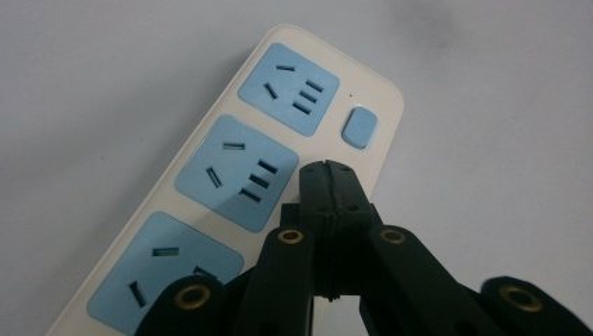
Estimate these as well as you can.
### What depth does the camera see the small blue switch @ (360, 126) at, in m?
0.126 metres.

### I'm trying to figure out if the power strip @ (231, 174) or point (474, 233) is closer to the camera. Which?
The power strip @ (231, 174).

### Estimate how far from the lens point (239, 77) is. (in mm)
121 millimetres.

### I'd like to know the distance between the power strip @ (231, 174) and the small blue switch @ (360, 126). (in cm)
5.6 centimetres.

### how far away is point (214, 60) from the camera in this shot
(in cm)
15.5 centimetres.

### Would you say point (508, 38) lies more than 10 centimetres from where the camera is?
Yes.

